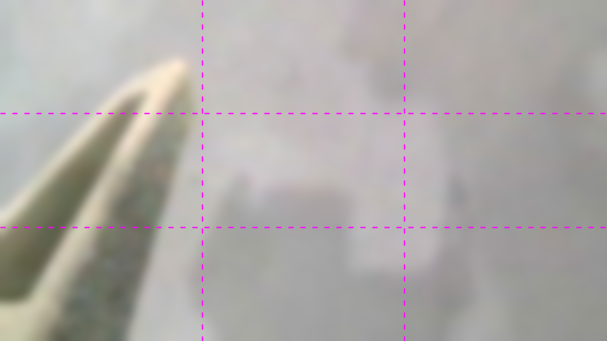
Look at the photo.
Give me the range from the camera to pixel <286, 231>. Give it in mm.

352 mm.

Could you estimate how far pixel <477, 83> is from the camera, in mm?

350 mm.

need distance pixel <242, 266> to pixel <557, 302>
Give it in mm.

155 mm.

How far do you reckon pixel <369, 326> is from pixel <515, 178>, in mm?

102 mm.

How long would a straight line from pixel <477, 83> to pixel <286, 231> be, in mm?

118 mm.

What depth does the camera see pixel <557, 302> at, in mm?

350 mm.

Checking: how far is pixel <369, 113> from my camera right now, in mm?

351 mm.

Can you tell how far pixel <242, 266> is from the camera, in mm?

352 mm.

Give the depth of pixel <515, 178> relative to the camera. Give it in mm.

350 mm.

